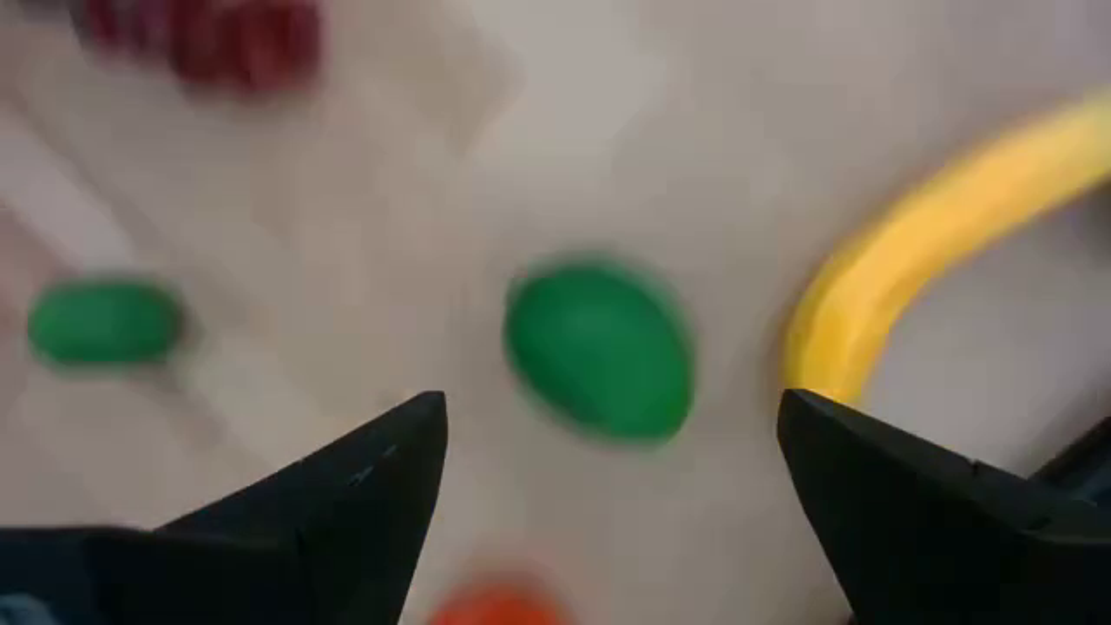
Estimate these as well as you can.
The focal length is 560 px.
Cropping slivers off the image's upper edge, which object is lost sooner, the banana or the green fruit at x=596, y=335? The banana
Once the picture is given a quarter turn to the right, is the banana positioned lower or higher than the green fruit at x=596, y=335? Lower
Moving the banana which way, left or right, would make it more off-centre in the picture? Right
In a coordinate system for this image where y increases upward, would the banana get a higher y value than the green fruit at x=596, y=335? Yes
